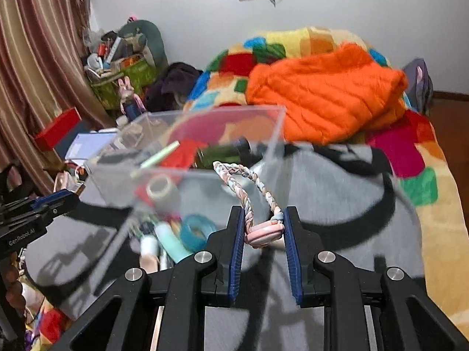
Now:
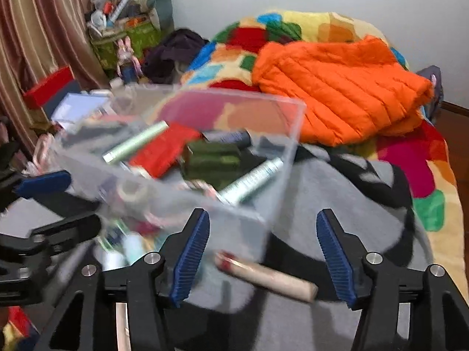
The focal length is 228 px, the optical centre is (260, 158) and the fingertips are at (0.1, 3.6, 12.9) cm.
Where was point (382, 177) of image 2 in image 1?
[360, 156]
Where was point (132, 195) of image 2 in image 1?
[160, 192]
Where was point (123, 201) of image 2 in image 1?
[151, 200]
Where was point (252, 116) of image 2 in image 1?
[248, 127]
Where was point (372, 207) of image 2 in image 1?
[352, 179]
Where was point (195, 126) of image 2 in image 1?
[203, 140]
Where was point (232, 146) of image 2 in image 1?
[234, 149]
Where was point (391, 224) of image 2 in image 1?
[370, 190]
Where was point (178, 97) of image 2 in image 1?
[186, 120]
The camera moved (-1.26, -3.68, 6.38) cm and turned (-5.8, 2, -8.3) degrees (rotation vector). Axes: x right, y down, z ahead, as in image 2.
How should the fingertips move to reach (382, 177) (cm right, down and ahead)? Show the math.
Same point in image 1: (360, 156)
Lens distortion: too large to triangulate
Estimated depth: about 25.8 cm
Right of the camera: about 15.4 cm
Down from the camera: about 2.4 cm
From the fingertips = (right, down, depth) - fingertips = (15.4, 2.4, 25.8) - (0.1, 3.6, 12.9) = (15.3, -1.2, 12.9) cm
Between the fingers? no
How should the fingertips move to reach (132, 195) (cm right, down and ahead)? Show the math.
Same point in image 1: (160, 192)
Lens distortion: too large to triangulate
Estimated depth: about 16.6 cm
Right of the camera: about -10.6 cm
Down from the camera: about 3.1 cm
From the fingertips = (right, down, depth) - fingertips = (-10.6, 3.1, 16.6) - (0.1, 3.6, 12.9) = (-10.7, -0.5, 3.7) cm
Between the fingers? no
